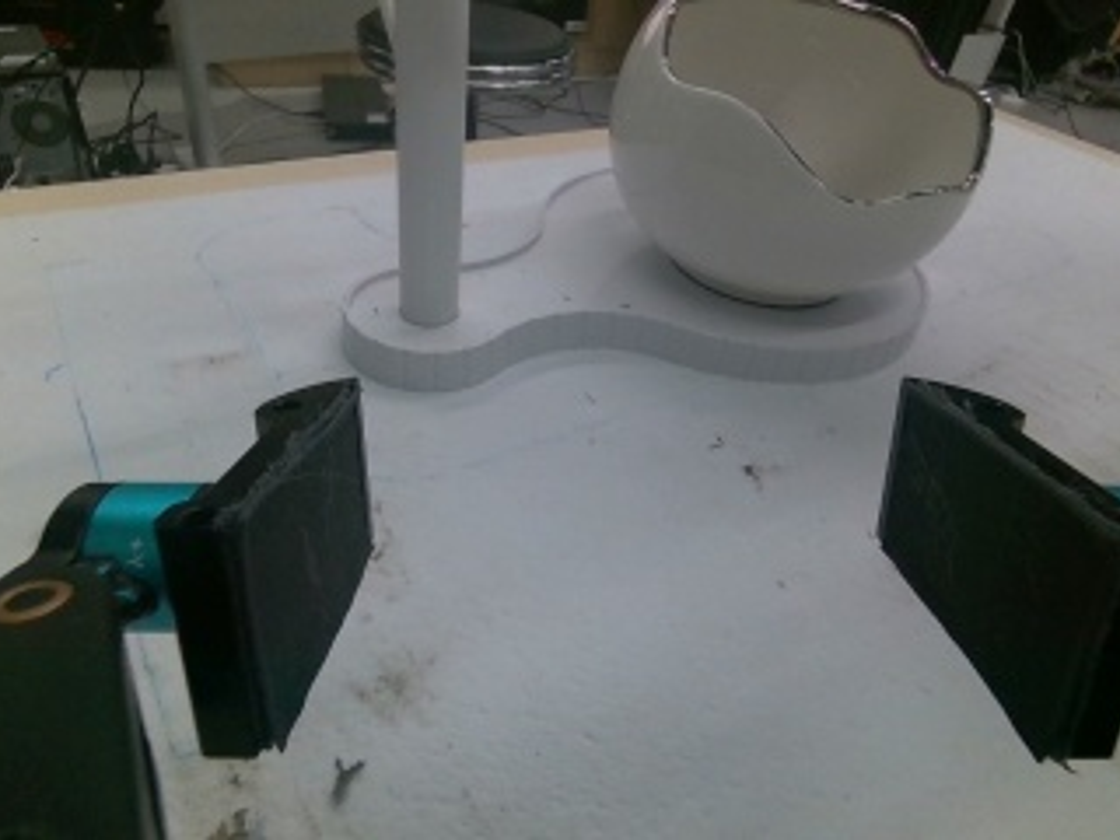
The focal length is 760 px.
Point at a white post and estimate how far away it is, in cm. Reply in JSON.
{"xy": [421, 222], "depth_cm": 23.8}
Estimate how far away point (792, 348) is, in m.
0.28
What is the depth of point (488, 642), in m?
0.18
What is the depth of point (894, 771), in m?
0.17
